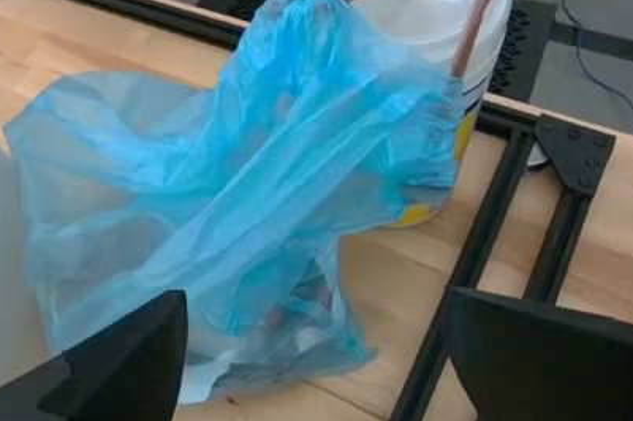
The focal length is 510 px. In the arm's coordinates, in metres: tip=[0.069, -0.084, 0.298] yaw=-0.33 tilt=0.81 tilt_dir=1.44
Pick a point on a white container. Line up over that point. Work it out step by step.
White container: pixel (439, 27)
Where the gripper would land: (359, 411)
Error right in the picture ≈ 0.057 m
Error up in the picture ≈ 0.169 m
Picture right, in the arm's axes = (cos(yaw), sin(yaw)) = (cos(-0.33), sin(-0.33)) = (0.946, -0.324)
Picture up, in the arm's axes = (-sin(yaw), cos(yaw)) = (0.324, 0.946)
Move = error right × picture right + error up × picture up = 0.057 × (0.946, -0.324) + 0.169 × (0.324, 0.946) = (0.109, 0.141) m
Goal = tip + move = (0.069, -0.084) + (0.109, 0.141) = (0.178, 0.057) m
Length of the move = √(0.109² + 0.141²) = 0.178 m
Lined up already (within 0.02 m)? 0.178 ≥ 0.02, so no
